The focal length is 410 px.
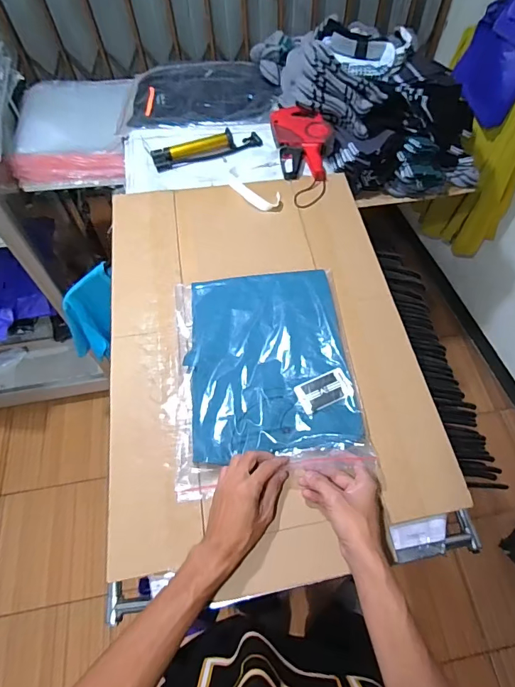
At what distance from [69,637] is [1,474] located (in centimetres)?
63.5

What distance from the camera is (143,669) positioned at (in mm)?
418

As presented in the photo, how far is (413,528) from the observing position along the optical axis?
1.761 ft

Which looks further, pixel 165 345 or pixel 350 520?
pixel 165 345

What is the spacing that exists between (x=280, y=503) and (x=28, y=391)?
1.49 m

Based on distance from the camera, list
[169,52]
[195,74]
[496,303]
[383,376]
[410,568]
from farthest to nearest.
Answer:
[169,52] → [496,303] → [410,568] → [195,74] → [383,376]

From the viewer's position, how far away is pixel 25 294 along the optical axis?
1.29 metres

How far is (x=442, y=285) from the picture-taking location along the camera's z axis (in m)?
1.85

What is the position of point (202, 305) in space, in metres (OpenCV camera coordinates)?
(-0.089, -0.063, 0.733)

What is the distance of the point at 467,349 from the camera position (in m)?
1.76

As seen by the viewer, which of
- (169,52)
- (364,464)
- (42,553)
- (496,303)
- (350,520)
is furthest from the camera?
(169,52)

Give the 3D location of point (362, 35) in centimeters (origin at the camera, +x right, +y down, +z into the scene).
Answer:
(28.4, -79.7, 109.3)

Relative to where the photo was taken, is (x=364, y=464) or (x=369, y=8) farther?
(x=369, y=8)

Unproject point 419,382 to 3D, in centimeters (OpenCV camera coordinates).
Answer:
(27.1, 6.7, 64.5)

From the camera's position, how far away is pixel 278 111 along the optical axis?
3.245 ft

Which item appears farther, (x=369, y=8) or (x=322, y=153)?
(x=369, y=8)

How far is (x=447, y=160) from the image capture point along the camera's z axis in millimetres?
1095

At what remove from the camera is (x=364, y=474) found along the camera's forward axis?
0.53 m

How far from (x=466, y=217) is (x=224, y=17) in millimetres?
1325

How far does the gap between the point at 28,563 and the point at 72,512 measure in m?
0.20

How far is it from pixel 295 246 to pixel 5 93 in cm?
78.8

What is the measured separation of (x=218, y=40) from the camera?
6.248ft

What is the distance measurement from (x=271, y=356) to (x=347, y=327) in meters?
0.14
